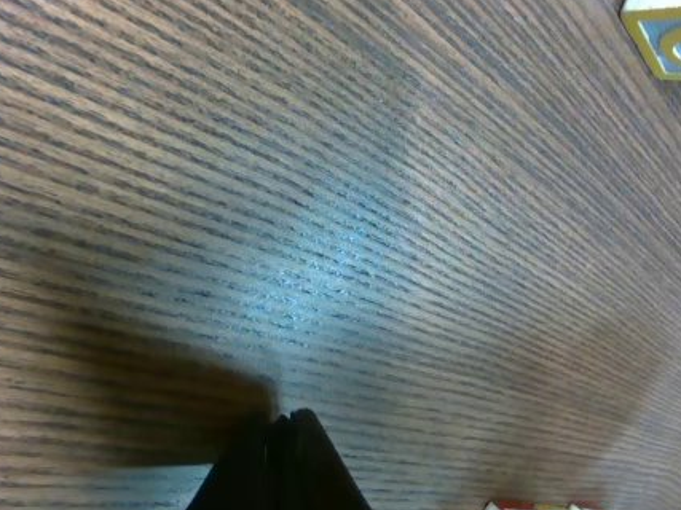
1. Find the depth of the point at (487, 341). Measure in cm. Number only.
13.4
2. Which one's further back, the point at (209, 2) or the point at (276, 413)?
point at (276, 413)
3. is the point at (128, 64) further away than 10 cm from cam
no
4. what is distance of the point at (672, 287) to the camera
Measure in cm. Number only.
19.4
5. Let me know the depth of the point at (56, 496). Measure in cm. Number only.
7.5
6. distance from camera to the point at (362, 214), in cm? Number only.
9.6
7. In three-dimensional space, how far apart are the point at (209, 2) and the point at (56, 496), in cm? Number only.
7.7
